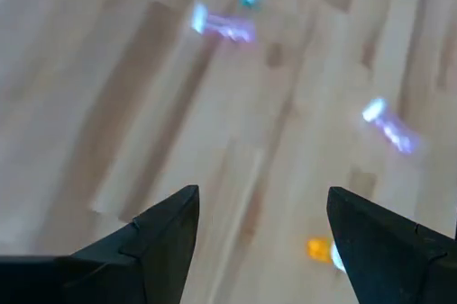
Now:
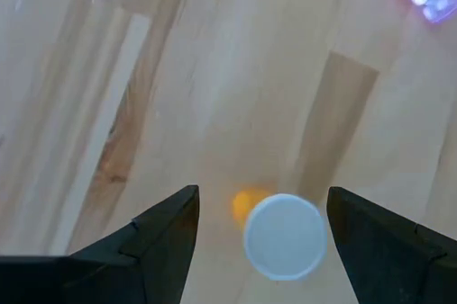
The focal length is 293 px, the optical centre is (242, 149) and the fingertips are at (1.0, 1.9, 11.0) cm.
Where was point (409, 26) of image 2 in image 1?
[391, 154]
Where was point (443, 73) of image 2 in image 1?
[411, 180]
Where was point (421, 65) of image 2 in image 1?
[398, 176]
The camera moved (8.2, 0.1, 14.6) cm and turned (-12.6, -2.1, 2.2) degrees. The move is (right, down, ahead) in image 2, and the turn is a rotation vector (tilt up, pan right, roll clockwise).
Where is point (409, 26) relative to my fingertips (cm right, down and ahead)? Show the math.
In image 1: (391, 154)
Lens distortion: small
Without the rotation = (391, 154) rotated by (12.6, 2.1, -2.2) degrees = (407, 82)
Parallax in y = 82 − 26 = 56 px
Pixels from centre = 82 − 149 = -67 px
Depth = (focal length × move down − pixels from centre × move ahead) ÷ parallax = (293 × 0.1 − (-67) × 14.6) ÷ 56 = (29.3 − (-978.2)) ÷ 56 = 1007.5 ÷ 56 = 18.0 cm
Right of the camera ≈ 10.4 cm
Down from the camera ≈ -7.7 cm
Offset = (right, down, depth) − fingertips = (10.4, -7.7, 18.0) − (1.0, 1.9, 11.0) = (9.4, -9.6, 7.0) cm
Between the fingers? no
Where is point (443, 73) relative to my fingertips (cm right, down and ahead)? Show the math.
In image 1: (411, 180)
Lens distortion: small
Without the rotation = (411, 180) rotated by (12.6, 2.1, -2.2) degrees = (426, 108)
Parallax in y = 108 − 73 = 35 px
Pixels from centre = 108 − 149 = -41 px
Depth = (focal length × move down − pixels from centre × move ahead) ÷ parallax = (293 × 0.1 − (-41) × 14.6) ÷ 35 = (29.3 − (-598.6)) ÷ 35 = 627.9 ÷ 35 = 17.9 cm
Right of the camera ≈ 12.5 cm
Down from the camera ≈ -4.8 cm
Offset = (right, down, depth) − fingertips = (12.5, -4.8, 17.9) − (1.0, 1.9, 11.0) = (11.5, -6.7, 6.9) cm
Between the fingers? no
